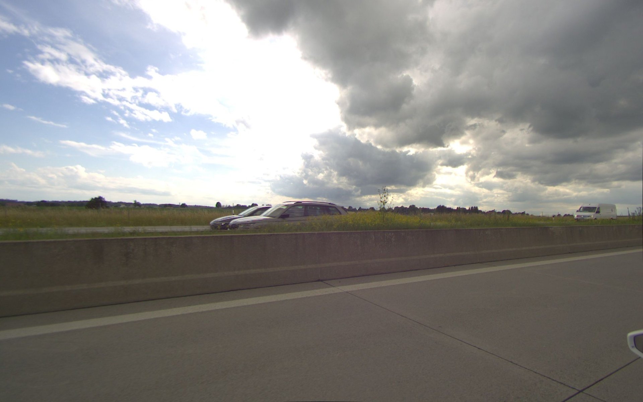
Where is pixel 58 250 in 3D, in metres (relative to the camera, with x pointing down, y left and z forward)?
(0.61, 3.64, 4.52)

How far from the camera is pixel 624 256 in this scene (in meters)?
10.3

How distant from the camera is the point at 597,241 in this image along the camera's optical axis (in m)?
12.9

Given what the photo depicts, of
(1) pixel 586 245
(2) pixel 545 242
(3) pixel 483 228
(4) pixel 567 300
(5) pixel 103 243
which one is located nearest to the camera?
(5) pixel 103 243

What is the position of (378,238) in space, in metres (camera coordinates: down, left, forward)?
(0.76, -1.22, 7.41)

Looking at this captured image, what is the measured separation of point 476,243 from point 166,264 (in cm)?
783

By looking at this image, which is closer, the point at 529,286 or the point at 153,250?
the point at 153,250

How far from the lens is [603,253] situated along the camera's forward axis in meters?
11.0

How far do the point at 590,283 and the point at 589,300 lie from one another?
1.31 metres

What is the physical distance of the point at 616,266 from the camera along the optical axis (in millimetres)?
8528

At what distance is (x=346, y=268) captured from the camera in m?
6.84

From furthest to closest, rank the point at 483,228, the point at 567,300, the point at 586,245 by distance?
1. the point at 586,245
2. the point at 483,228
3. the point at 567,300

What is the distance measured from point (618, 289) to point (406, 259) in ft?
12.8

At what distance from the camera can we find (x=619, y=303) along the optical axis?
5.26 m

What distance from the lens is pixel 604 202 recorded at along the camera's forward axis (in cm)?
4232

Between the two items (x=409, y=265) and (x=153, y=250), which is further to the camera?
(x=409, y=265)

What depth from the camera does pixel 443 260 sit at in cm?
831

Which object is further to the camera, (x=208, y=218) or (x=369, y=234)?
(x=208, y=218)

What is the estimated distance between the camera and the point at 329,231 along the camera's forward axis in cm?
679

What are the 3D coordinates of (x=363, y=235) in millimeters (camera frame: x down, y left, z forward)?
(666, -870, 7226)

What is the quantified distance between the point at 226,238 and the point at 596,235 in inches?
571

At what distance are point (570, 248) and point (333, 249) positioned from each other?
9.98 meters

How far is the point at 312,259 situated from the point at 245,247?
1380mm
